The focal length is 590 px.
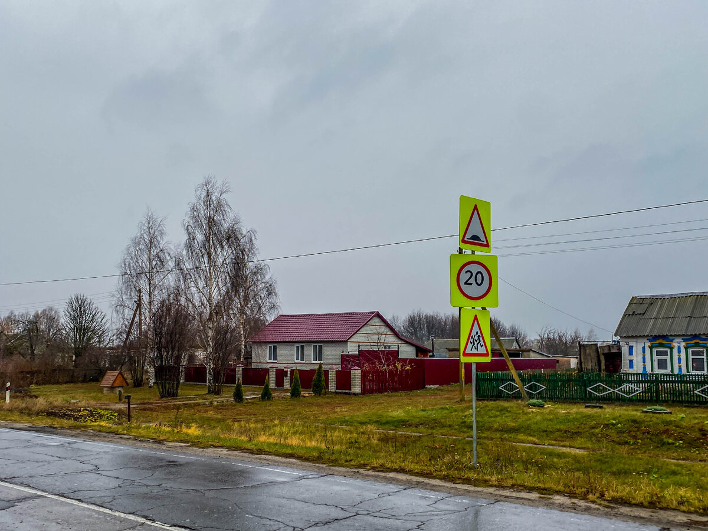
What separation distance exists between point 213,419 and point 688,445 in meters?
16.0

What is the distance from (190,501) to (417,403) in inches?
797

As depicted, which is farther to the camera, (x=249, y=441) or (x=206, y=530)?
(x=249, y=441)

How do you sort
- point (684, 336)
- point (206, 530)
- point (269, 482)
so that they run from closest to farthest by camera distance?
point (206, 530) < point (269, 482) < point (684, 336)

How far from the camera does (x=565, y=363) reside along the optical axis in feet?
234

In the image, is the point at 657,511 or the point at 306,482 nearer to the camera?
the point at 657,511

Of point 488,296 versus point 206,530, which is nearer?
point 206,530

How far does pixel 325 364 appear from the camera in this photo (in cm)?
4494

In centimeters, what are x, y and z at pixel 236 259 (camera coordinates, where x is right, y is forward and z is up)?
(-782, 3969, 37)

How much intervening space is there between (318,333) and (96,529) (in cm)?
3909

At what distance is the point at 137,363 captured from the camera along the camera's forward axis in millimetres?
46125

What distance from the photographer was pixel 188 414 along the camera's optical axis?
24.8 metres

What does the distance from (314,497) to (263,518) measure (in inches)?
56.2

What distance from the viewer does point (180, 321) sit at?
35281 mm

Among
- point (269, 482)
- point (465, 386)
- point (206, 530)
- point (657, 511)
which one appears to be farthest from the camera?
point (465, 386)

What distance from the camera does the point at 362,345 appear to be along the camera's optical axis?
1797 inches

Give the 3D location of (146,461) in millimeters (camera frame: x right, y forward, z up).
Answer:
(-4158, 11891, -3910)

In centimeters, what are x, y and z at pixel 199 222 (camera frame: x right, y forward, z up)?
(-1010, 3894, 280)

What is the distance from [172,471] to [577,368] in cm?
3448

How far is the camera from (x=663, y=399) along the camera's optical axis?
22.0 metres

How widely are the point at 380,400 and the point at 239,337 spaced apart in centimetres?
1413

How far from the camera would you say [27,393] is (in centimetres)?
3303

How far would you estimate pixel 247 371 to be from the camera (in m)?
44.1
